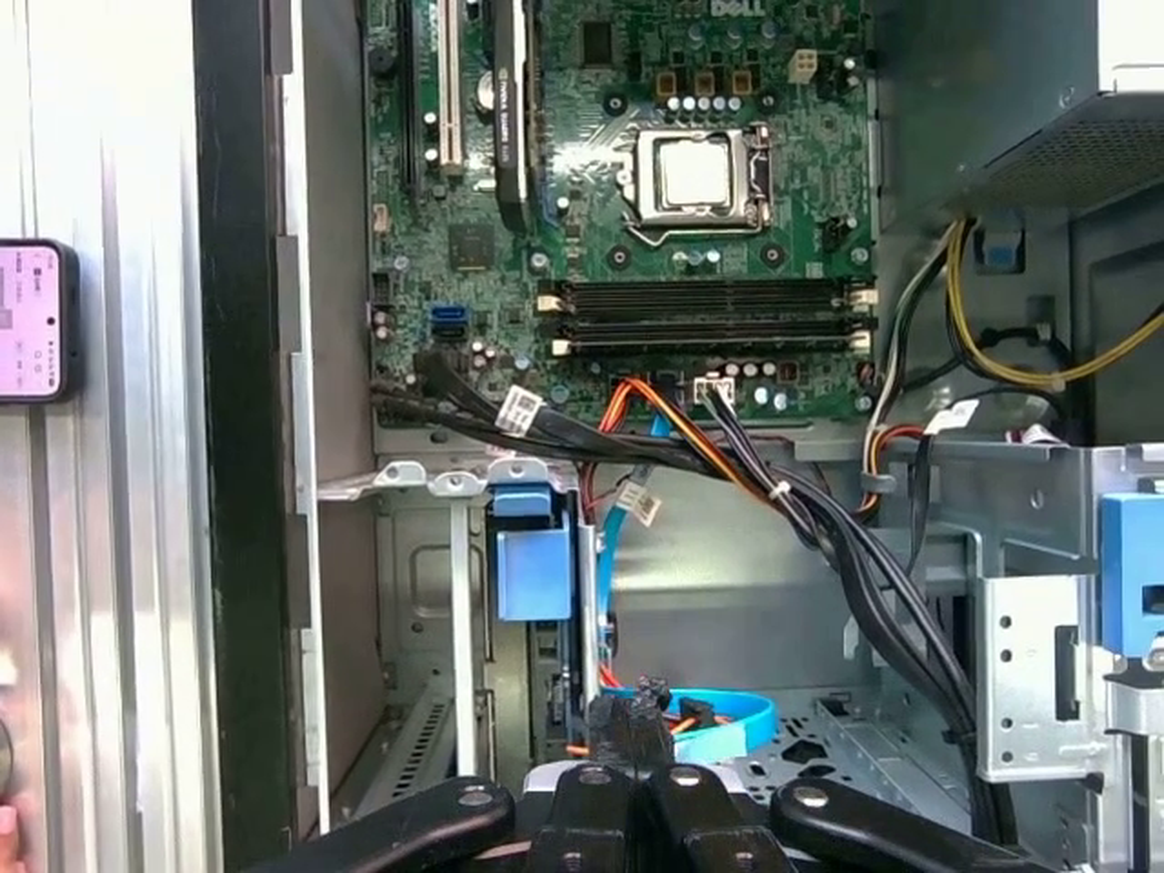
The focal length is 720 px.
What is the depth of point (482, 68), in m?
0.345
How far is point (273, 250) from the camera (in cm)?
19.4
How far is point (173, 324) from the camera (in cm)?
36.2
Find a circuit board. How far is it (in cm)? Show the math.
Pixel: (681, 99)
Endpoints: (371, 211), (870, 211)
Size in pixels = 870 − 371 = 499 px
Physical size ≈ 24.5 cm
Distance = focal length × physical size / size in pixels = 720 × 24.5 / 499 = 35.4 cm
